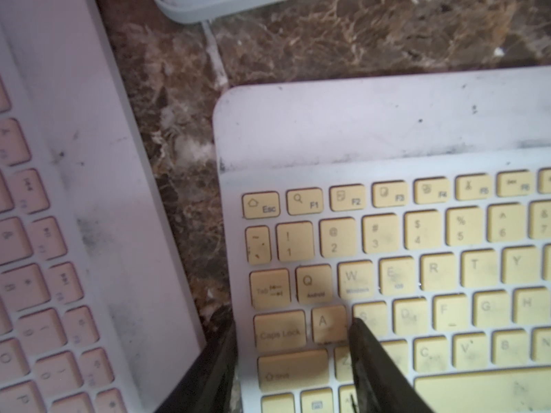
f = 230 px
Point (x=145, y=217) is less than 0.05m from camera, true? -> No.
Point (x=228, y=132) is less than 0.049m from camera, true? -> No.
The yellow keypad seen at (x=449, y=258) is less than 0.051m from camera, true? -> No.
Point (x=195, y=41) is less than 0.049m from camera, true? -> No.
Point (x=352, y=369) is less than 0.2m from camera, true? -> Yes.
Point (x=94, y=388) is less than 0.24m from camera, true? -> Yes.
